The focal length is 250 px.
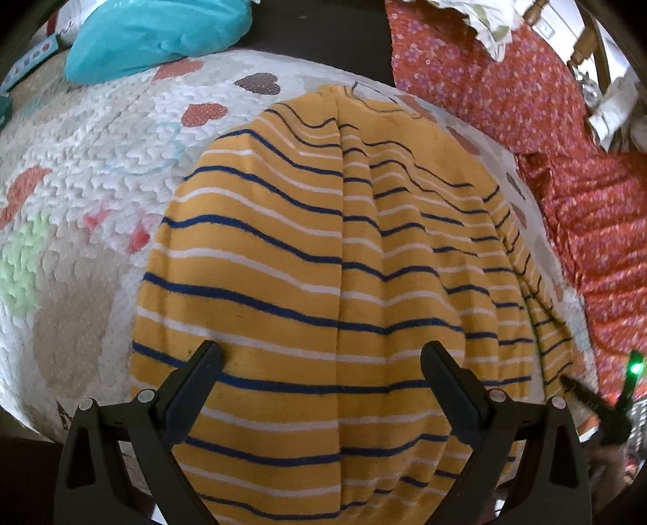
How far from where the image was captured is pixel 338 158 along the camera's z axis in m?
0.20

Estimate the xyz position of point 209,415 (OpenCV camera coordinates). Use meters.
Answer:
(-0.057, 0.073, 0.103)

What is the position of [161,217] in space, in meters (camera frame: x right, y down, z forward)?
(-0.119, -0.041, 0.155)

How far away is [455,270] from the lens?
0.19 metres

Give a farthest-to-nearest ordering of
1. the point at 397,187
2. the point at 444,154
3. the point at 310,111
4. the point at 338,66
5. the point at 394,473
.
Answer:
the point at 338,66 > the point at 444,154 > the point at 310,111 > the point at 397,187 > the point at 394,473

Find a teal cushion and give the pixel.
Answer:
(153, 32)

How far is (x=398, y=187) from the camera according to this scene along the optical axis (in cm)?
20.4

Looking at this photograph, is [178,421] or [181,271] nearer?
[178,421]

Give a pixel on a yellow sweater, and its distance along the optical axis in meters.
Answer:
[324,242], 0.167 meters

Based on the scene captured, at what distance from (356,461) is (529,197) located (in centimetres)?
65.6

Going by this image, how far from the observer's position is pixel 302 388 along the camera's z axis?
12.1 centimetres

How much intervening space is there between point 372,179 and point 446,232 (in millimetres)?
87

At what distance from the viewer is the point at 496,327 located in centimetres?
18.1

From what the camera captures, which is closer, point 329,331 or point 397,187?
point 329,331

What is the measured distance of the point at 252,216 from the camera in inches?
5.71

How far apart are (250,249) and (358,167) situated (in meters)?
0.13

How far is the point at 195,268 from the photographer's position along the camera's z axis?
0.13 m

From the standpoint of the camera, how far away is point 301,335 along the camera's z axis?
13.5cm

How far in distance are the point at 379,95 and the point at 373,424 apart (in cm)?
48.3

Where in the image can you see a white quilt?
(80,161)
